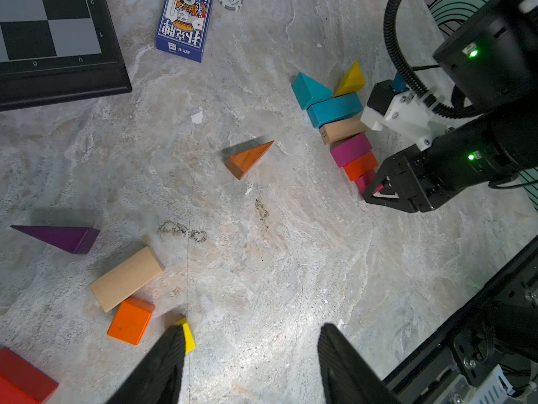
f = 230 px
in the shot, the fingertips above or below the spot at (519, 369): Above.
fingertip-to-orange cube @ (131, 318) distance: 16.5 cm.
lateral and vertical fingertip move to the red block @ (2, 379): 19.7 cm to the left; 10.8 cm down.
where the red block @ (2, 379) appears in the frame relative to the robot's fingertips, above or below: Below.
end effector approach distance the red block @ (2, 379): 3.9 cm.
